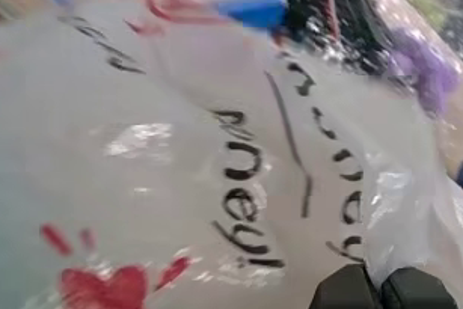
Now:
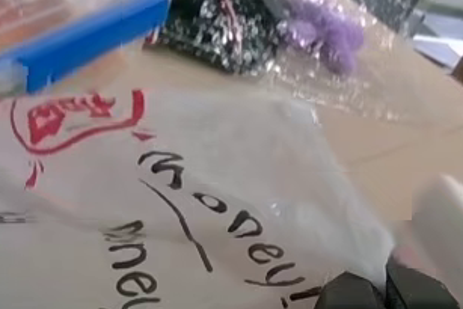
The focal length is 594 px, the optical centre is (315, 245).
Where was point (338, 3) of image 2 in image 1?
[437, 45]
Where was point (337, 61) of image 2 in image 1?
[429, 99]
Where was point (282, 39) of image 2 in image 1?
[382, 67]
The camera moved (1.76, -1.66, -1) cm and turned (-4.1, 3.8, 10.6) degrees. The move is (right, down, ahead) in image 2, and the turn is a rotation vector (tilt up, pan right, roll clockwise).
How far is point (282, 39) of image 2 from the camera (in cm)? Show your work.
In image 1: (382, 67)
Lens distortion: small
Corrected for the turn = (382, 67) rotated by (4.1, -3.8, -10.6) degrees = (305, 15)
Parallax in y = 15 − 39 = -24 px
Pixels from centre = 15 − 245 = -230 px
Depth = (focal length × move down − pixels from centre × move ahead) ÷ parallax = (594 × (-1.66) − (-230) × (-1)) ÷ (-24) = (-986.04 − 230) ÷ (-24) = -1216.04 ÷ (-24) = 50.7 cm
